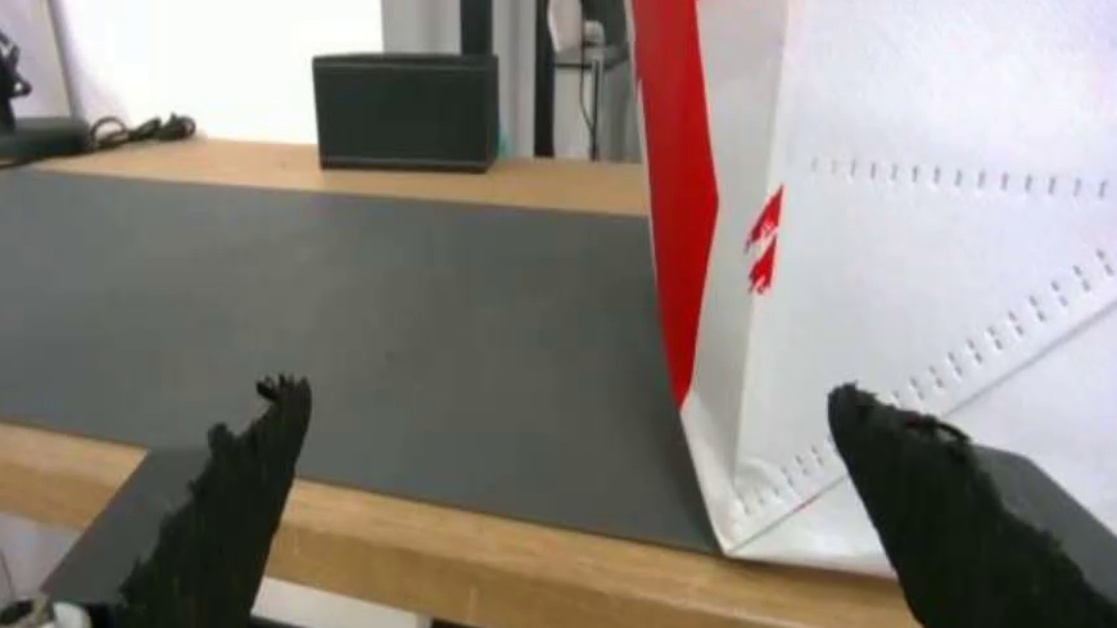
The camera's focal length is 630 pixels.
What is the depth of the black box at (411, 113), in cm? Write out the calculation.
Real size ~ 21.0 cm
Edge pixels: (317, 113), (497, 113)
Size in the image = 497 - 317 = 180 px
Depth = focal length * real size / size in the image = 630 * 21.0 / 180 = 73.5 cm
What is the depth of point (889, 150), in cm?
16.4
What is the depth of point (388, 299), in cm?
40.3
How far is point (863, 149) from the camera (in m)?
0.166
